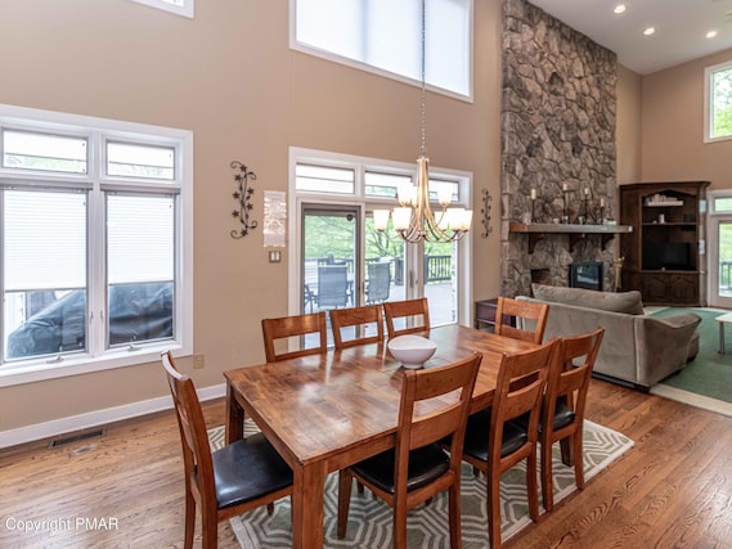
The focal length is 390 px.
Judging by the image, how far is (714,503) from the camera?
7.33ft

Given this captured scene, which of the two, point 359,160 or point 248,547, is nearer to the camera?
point 248,547

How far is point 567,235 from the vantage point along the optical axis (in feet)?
23.2

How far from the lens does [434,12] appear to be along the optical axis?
518 centimetres

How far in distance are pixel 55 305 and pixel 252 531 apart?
7.95 ft

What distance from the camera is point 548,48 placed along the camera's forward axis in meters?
6.48

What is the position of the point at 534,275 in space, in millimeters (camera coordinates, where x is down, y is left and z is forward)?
(21, -2849, 6582)

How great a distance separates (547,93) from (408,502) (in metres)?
6.93

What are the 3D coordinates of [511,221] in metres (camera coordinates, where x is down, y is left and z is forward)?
(-0.81, -2.23, 5.96)

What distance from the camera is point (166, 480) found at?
246 centimetres

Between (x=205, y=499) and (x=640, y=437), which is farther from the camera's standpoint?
(x=640, y=437)

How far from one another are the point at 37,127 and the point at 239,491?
311cm

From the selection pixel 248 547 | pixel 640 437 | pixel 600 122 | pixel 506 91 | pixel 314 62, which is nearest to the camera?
pixel 248 547

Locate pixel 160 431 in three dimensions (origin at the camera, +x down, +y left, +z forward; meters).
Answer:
(1.23, 1.62, 3.05)

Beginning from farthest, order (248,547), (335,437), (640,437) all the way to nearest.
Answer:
(640,437) > (248,547) > (335,437)

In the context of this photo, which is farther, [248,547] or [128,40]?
[128,40]

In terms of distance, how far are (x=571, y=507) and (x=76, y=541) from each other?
104 inches

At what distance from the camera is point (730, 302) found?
8.04 m

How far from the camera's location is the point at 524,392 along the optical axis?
73.6 inches

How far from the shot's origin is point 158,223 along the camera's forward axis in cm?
347

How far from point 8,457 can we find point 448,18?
6.49 meters

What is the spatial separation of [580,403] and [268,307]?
9.23 feet

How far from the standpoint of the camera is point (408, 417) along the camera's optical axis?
4.94 feet
